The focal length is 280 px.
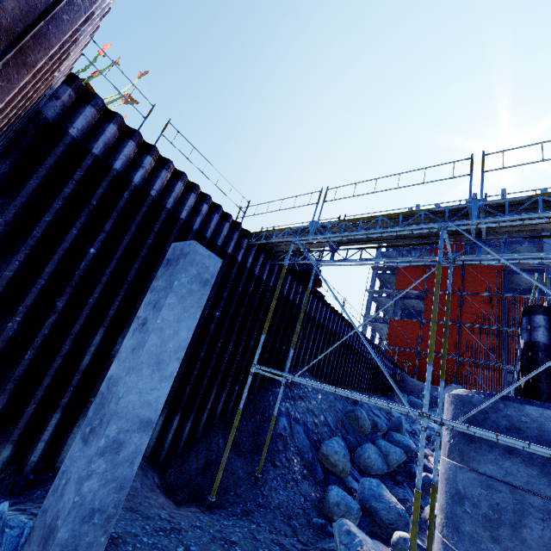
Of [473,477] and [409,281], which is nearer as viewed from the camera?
[473,477]

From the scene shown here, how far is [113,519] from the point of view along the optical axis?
324 centimetres

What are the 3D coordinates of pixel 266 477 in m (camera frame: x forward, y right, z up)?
(7.57, -0.25, -5.55)

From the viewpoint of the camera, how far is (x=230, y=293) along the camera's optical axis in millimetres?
9609

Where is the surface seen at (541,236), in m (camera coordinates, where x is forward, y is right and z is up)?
(6.16, 5.95, 0.88)

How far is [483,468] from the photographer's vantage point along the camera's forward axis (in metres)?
5.60

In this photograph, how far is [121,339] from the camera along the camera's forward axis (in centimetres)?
674

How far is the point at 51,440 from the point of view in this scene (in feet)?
19.0

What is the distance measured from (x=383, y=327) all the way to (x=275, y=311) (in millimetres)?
34767

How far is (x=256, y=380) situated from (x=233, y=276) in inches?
163

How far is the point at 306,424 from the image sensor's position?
10.3 meters

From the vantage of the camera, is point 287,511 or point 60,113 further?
point 287,511

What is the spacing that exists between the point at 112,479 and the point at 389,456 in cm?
1117

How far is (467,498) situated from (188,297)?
22.6 feet

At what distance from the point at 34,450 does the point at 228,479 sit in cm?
449

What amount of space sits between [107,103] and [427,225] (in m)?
9.68

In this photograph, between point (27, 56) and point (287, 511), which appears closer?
point (27, 56)

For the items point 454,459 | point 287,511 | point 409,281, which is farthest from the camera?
point 409,281

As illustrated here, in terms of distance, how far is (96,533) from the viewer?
3107mm

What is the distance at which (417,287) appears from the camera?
1465 inches

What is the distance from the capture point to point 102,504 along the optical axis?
315 centimetres

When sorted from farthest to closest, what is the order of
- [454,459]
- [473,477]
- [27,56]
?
[454,459] > [473,477] > [27,56]

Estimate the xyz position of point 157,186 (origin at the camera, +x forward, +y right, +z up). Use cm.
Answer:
(744, -317, 241)
